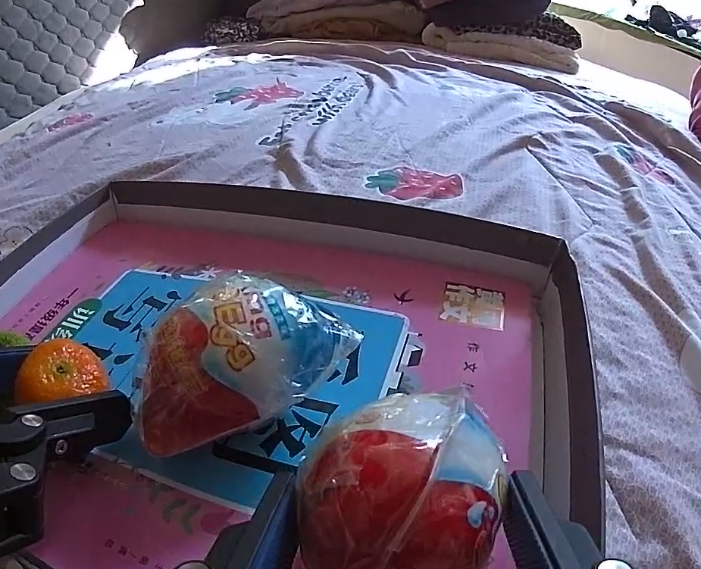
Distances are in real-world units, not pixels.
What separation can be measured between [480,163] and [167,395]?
33.3 cm

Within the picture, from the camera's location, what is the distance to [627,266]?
268 millimetres

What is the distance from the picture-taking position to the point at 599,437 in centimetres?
12.2

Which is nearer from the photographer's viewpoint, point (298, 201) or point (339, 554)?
point (339, 554)

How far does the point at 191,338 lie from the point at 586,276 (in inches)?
8.90

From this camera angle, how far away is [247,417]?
0.14m

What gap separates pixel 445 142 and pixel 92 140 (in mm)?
380

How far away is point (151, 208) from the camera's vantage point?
0.978 feet

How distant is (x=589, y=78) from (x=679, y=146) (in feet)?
2.04

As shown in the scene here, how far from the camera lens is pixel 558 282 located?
21.8cm

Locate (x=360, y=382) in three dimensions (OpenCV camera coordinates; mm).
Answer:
(4, 39, 183)

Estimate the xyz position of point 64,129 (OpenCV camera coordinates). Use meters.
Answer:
(-0.378, -0.217, 0.506)

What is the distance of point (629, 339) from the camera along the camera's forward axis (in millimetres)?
211

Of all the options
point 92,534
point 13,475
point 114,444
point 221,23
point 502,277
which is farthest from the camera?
point 221,23

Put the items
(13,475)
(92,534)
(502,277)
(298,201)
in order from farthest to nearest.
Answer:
1. (298,201)
2. (502,277)
3. (92,534)
4. (13,475)

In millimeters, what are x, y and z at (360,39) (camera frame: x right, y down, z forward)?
(8, -634, 1082)

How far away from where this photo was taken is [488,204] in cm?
32.8

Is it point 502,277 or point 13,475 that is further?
point 502,277

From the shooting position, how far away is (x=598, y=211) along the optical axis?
329mm

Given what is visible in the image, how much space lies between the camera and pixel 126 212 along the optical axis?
0.30 m

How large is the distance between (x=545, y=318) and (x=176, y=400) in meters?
0.17

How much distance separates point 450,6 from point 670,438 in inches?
42.78

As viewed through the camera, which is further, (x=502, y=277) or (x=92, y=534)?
(x=502, y=277)
